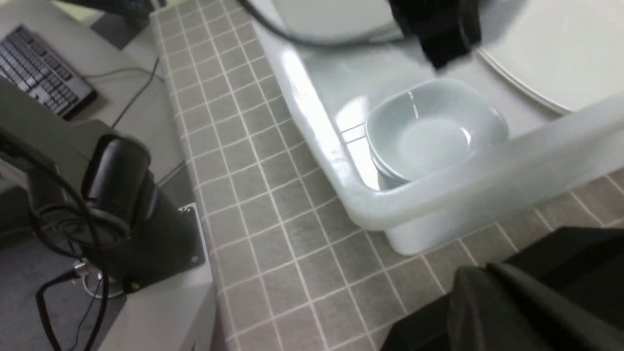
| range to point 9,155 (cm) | 35.0 |
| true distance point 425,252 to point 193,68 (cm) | 45.5 |
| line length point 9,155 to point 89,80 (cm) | 66.8 |
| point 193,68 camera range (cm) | 67.5 |
